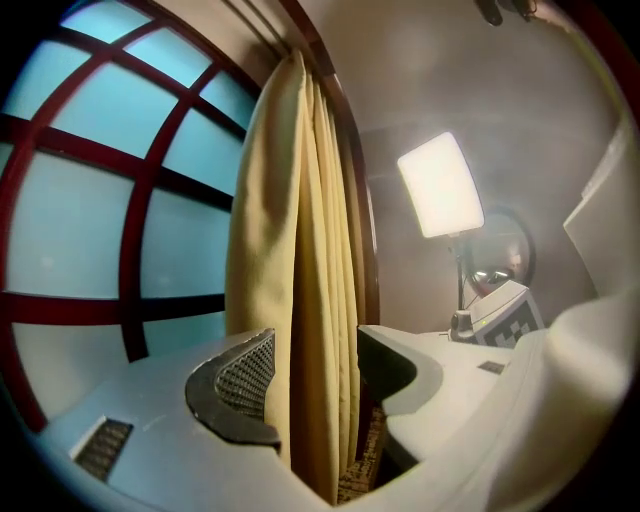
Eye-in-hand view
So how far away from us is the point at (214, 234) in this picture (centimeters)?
Its depth is about 31.6 centimeters.
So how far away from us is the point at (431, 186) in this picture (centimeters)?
Its depth is about 55.7 centimeters.
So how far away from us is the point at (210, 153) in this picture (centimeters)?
Its depth is about 29.8 centimeters.
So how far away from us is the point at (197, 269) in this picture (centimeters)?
Its depth is about 27.1 centimeters.
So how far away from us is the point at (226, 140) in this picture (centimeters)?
Its depth is about 33.9 centimeters.
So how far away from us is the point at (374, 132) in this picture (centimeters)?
Its depth is about 128.4 centimeters.
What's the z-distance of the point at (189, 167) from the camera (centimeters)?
Maybe 25.2 centimeters.
